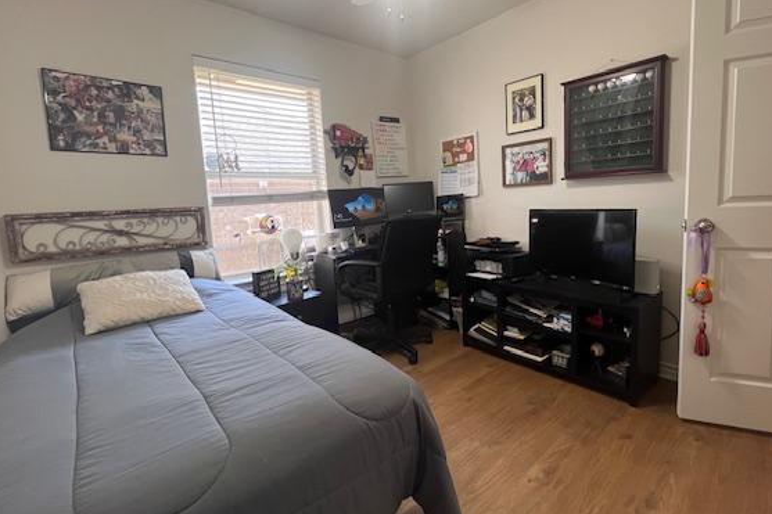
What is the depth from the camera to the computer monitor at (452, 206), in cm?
314.1
